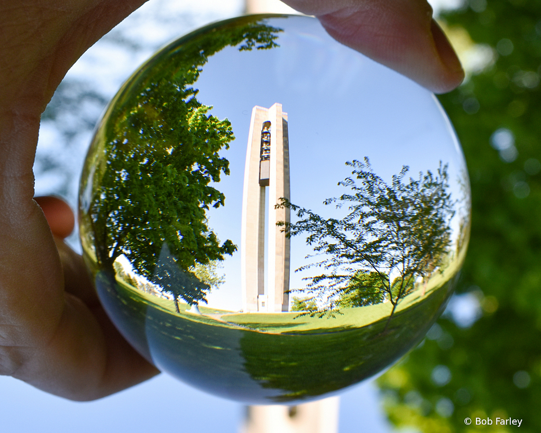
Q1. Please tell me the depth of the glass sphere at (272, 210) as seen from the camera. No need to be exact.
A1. about 5 in

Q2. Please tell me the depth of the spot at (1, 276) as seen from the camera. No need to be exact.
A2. about 6 in

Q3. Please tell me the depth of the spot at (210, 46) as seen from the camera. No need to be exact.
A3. about 6 in

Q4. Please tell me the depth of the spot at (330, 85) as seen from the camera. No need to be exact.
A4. about 6 in

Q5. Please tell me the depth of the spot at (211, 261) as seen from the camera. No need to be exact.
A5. about 6 in

